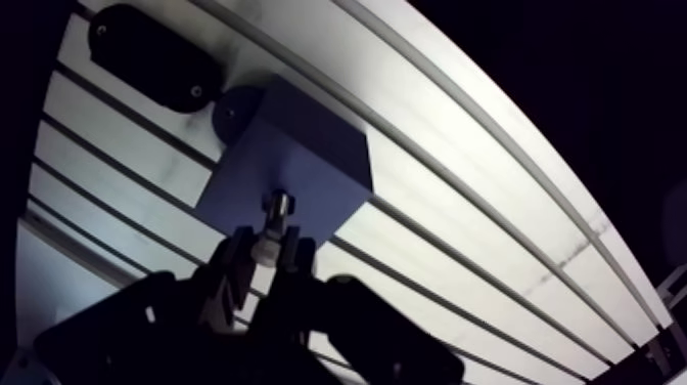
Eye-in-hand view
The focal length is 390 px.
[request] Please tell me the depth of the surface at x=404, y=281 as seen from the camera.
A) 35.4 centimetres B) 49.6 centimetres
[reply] A)
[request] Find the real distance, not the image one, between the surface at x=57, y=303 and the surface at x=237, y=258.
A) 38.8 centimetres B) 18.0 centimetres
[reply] A)
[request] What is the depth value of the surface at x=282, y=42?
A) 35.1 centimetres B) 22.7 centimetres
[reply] B)
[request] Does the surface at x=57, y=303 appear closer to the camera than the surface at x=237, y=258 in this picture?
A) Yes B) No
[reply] B)
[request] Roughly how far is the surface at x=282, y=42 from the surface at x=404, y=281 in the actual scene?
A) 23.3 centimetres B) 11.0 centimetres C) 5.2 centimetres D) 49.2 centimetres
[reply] A)
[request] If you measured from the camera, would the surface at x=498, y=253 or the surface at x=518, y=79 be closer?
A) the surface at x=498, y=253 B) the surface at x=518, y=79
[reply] B)
